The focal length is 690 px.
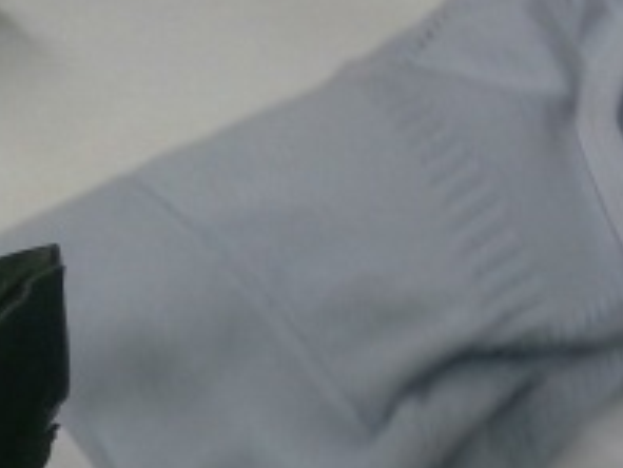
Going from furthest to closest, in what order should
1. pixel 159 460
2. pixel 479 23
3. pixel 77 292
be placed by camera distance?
pixel 479 23 > pixel 77 292 > pixel 159 460

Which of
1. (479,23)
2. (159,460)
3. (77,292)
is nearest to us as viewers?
(159,460)

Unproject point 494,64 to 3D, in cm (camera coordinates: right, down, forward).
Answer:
(6.0, -5.5, 22.8)

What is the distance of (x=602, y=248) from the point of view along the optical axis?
0.179m

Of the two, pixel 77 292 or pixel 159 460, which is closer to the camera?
pixel 159 460

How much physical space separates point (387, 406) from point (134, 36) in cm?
28.2

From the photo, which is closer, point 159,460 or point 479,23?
point 159,460

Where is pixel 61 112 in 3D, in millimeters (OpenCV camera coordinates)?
(-119, -58, 322)

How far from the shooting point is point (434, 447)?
174 millimetres

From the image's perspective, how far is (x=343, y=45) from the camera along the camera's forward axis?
36.2 cm

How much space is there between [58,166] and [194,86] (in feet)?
0.264

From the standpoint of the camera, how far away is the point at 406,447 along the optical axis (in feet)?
0.576

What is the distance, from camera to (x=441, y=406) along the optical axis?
17.8 cm

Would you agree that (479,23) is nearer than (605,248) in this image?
No

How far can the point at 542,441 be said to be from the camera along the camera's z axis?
182mm

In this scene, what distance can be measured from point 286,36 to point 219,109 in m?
0.077

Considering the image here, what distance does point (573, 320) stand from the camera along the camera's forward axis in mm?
173

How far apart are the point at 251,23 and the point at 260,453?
0.907 feet

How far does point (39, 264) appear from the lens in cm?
8.2

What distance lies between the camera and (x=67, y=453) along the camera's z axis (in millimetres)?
186

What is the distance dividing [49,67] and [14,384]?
0.317 m

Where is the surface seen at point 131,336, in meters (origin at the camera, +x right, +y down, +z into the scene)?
(-0.051, 0.029, 0.191)

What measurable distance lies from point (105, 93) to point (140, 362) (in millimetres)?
188
